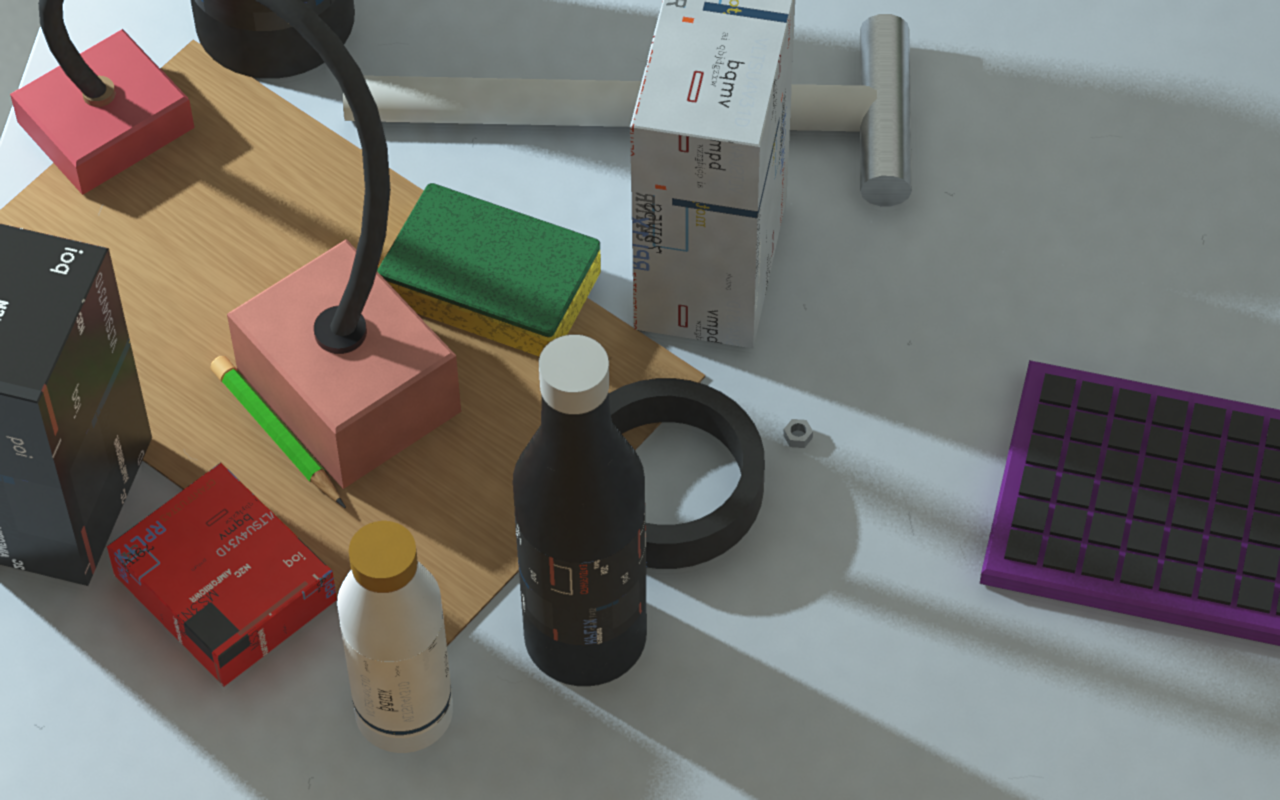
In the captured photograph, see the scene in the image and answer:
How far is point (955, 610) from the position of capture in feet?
5.52

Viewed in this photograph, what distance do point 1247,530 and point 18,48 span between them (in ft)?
5.49

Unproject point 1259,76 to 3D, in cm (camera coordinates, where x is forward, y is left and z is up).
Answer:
(186.7, -33.5, 17.5)

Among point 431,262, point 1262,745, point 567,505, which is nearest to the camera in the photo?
point 567,505

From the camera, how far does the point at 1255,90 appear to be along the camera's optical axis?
1.86m

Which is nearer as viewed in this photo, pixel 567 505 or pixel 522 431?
pixel 567 505

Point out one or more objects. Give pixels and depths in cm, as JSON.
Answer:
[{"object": "sponge", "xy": [491, 269], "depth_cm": 176.2}, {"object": "bottle", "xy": [394, 641], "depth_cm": 155.4}]

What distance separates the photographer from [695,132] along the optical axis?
1631 mm

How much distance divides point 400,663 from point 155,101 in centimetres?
40.5

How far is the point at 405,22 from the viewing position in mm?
1893

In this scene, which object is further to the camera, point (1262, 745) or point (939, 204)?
point (939, 204)

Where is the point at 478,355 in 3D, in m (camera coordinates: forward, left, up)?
(1.765, 0.083, 0.023)

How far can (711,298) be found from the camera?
1.74m

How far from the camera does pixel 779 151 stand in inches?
68.21

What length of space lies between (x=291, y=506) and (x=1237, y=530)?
467mm

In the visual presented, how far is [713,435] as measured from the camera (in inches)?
68.34

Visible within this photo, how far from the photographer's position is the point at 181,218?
1.82m

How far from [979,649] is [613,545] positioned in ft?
0.70
